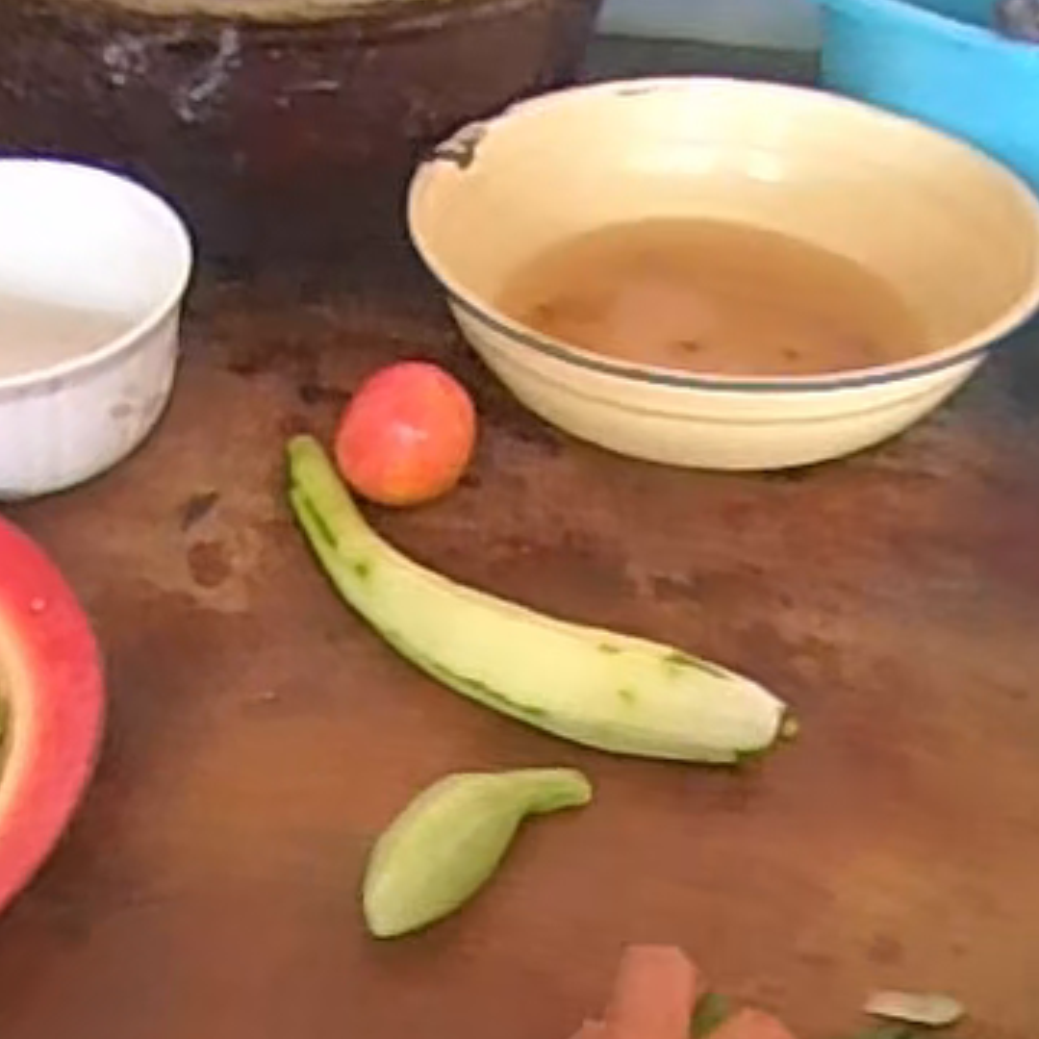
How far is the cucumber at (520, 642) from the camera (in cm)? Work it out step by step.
Opposite edges: (285, 482), (771, 749)
Actual size ≈ 19.7 cm
Size in the image = √((771 - 285)² + (749 - 482)²) = 555 px
Focal length ≈ 1660 px
Depth = focal length × actual size / size in the image = 1660 × 19.7 / 555 = 58.9 cm
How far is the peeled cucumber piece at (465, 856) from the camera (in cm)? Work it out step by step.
Opposite edges: (372, 937), (577, 770)
Actual size ≈ 8.5 cm
Size in the image = √((577 - 372)² + (937 - 770)²) = 264 px
Depth = focal length × actual size / size in the image = 1660 × 8.5 / 264 = 53.4 cm
